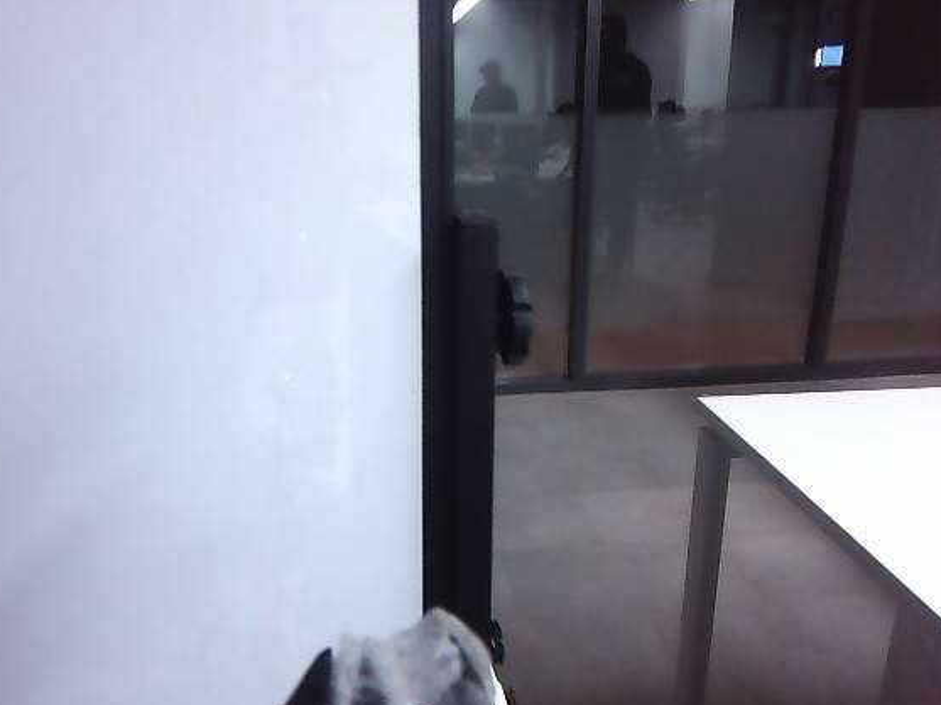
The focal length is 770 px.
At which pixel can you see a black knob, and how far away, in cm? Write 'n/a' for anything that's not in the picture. x=512, y=316, 38.4 cm
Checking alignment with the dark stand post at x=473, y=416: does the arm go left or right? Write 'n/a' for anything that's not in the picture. Right
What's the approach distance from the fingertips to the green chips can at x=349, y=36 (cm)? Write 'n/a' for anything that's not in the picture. n/a
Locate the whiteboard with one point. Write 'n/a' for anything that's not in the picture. x=139, y=296
